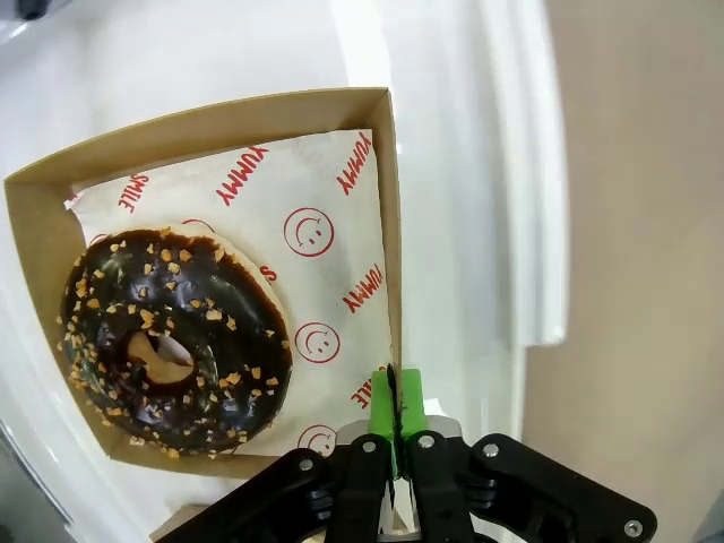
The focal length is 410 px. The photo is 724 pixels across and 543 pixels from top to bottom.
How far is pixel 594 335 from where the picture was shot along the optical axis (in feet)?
0.567

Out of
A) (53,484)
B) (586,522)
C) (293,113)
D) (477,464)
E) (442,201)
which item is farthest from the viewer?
(53,484)

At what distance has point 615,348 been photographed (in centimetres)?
17.7

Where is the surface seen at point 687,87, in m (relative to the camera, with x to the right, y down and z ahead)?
(0.152, -0.088, 0.131)

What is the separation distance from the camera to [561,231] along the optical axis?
0.126 m

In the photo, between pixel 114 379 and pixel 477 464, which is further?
pixel 114 379

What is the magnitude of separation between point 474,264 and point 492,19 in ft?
0.289

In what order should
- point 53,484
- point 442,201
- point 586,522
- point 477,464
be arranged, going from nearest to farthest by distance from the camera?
point 586,522 → point 477,464 → point 442,201 → point 53,484

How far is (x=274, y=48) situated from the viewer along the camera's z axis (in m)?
0.122

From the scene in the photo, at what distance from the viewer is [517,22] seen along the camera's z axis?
0.104 meters

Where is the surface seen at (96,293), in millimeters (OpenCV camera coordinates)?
(-89, 6, 118)

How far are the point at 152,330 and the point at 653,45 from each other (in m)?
0.231

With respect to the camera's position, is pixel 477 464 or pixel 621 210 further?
pixel 621 210

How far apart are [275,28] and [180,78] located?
1.49 inches

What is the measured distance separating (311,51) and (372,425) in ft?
0.401

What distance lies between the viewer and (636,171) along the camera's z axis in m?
0.146

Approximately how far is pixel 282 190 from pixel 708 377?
275 millimetres

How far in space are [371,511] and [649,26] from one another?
208 millimetres

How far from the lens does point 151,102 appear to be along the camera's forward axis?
4.95 inches

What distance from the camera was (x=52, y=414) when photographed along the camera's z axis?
17.6 centimetres

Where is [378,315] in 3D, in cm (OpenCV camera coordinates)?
(0.6, 1.4, 15.2)

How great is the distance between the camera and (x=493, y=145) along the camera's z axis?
0.441 feet

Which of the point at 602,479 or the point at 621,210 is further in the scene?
the point at 602,479
